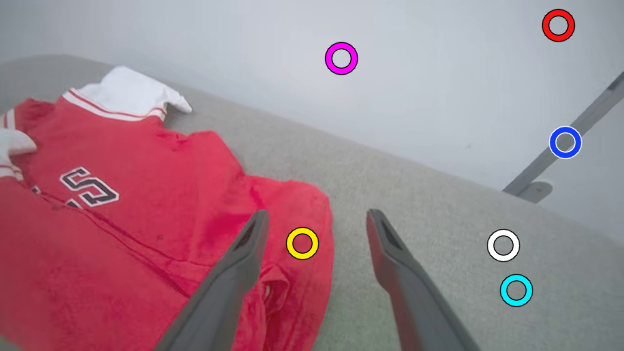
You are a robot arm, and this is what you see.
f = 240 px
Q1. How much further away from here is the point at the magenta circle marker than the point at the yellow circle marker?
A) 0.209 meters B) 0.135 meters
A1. A)

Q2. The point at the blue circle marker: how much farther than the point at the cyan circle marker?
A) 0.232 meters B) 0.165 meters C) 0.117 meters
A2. B)

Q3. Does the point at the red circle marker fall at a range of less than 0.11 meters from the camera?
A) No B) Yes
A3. A)

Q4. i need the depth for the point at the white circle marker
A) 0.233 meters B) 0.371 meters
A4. A)

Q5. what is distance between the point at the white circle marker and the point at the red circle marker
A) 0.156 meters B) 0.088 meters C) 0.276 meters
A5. C)

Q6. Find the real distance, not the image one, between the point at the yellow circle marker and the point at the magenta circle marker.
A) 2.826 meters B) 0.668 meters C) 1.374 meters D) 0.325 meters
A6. D)

